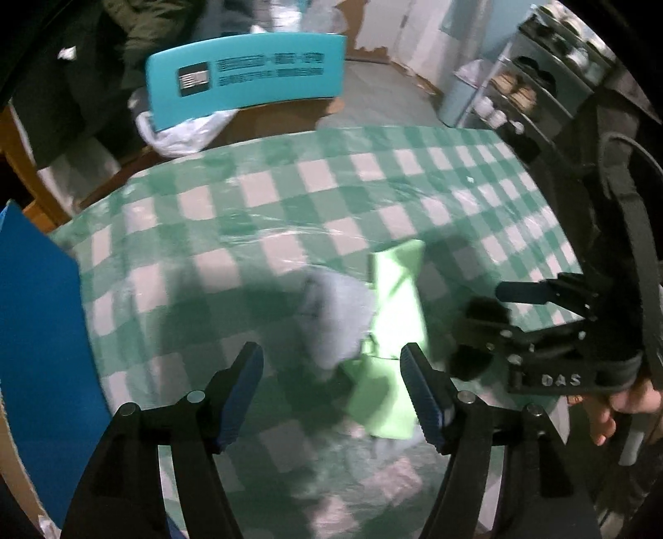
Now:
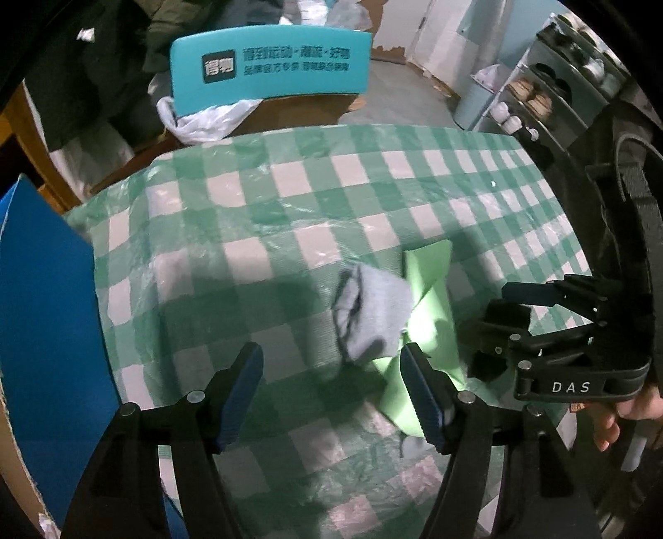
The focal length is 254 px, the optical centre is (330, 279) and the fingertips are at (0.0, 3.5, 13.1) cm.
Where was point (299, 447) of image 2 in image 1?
[270, 449]
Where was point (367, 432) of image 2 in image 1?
[337, 433]
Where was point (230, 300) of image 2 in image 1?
[201, 309]
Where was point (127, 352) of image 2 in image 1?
[111, 360]
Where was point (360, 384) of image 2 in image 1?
[327, 386]
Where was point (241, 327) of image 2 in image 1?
[211, 334]
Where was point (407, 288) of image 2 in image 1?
[368, 291]
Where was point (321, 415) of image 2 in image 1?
[291, 417]
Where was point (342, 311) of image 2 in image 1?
[304, 315]
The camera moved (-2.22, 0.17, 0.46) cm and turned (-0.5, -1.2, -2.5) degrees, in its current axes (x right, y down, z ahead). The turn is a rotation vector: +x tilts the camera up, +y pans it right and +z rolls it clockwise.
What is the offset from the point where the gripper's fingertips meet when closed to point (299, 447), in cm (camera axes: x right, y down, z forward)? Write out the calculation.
Match in image 1: (270, 449)
Lens distortion: too large to triangulate
Depth by eye ~ 13.7 cm
Right of the camera ~ -2.0 cm
Down from the camera ~ 10.8 cm
Offset = (right, down, depth) - fingertips = (-2.0, 10.8, 13.7) - (0.0, 3.5, 13.1) = (-2.0, 7.3, 0.6) cm
If I closed now, would that point be between the fingertips? no
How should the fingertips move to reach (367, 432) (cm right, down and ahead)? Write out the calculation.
Match in image 1: (337, 433)
Lens distortion: too large to triangulate
Depth by eye ~ 15.4 cm
Right of the camera ~ 2.6 cm
Down from the camera ~ 10.7 cm
Offset = (right, down, depth) - fingertips = (2.6, 10.7, 15.4) - (0.0, 3.5, 13.1) = (2.6, 7.2, 2.3) cm
If I closed now, would that point be between the fingertips? no
